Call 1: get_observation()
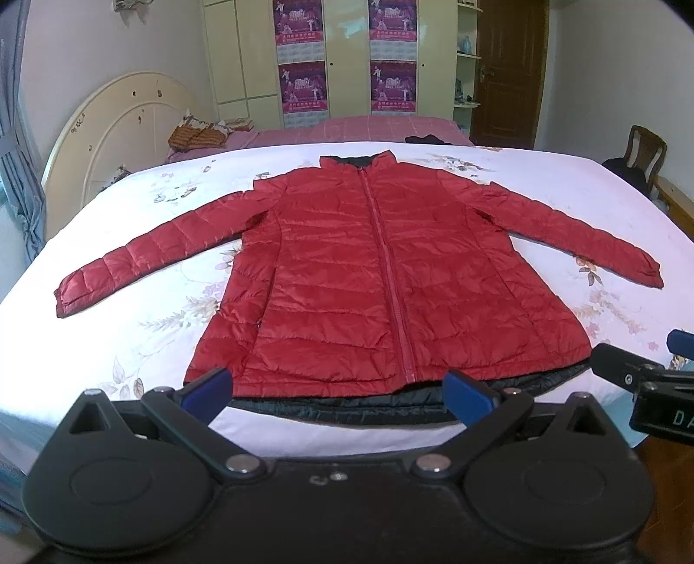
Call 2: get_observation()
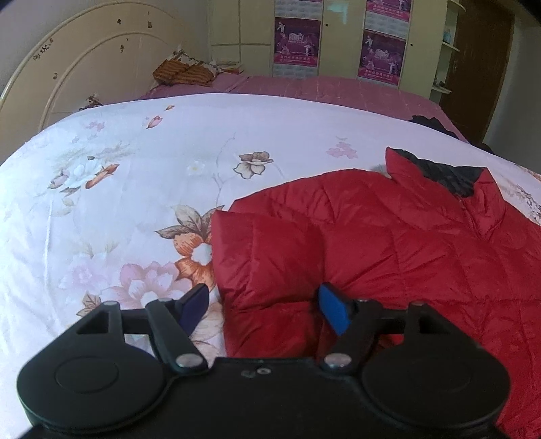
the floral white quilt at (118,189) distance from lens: 23.7 cm.
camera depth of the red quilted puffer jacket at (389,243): 15.6 cm.
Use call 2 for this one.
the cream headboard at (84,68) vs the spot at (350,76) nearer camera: The cream headboard at (84,68).
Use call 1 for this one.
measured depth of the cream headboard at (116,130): 113.7 cm.
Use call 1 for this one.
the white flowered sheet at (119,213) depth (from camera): 65.4 cm.
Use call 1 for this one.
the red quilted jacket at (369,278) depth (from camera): 40.9 cm.
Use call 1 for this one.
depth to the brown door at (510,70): 232.2 cm.
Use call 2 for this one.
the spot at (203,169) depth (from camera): 25.9 cm.
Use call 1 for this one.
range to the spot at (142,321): 38.8 cm.
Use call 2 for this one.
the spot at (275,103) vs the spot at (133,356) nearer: The spot at (133,356).
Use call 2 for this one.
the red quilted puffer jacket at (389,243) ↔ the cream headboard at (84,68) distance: 123.3 cm.
